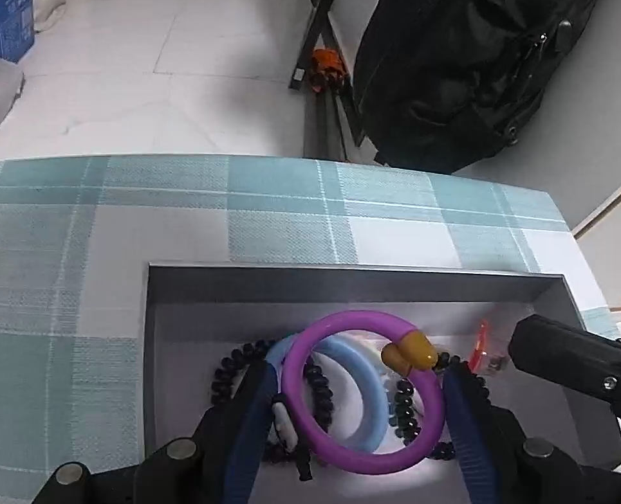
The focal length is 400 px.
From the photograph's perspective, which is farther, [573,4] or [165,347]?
[573,4]

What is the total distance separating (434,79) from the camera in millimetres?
394

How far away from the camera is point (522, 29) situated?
0.302m

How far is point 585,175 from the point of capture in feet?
1.159

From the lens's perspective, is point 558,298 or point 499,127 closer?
point 558,298

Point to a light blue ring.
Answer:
(365, 397)

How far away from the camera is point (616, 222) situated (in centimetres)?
37.1

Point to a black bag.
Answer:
[488,11]

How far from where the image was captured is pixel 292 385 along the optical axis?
10.7cm

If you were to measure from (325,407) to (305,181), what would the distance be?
0.137 meters

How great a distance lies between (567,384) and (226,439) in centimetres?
10.8

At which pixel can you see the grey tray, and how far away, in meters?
(351, 282), 0.141 meters

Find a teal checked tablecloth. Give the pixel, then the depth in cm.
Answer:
(69, 288), 16.1 cm

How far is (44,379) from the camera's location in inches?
5.31

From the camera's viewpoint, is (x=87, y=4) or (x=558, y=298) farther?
(x=87, y=4)

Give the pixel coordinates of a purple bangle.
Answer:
(306,429)

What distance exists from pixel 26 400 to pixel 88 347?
39 mm

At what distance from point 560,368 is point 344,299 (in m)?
0.084

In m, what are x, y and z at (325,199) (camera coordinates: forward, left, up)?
(0.237, -0.009, 0.031)

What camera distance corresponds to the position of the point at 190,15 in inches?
46.43

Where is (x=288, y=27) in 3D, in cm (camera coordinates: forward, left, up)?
(127.8, 10.0, 81.4)

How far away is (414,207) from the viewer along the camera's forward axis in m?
0.254
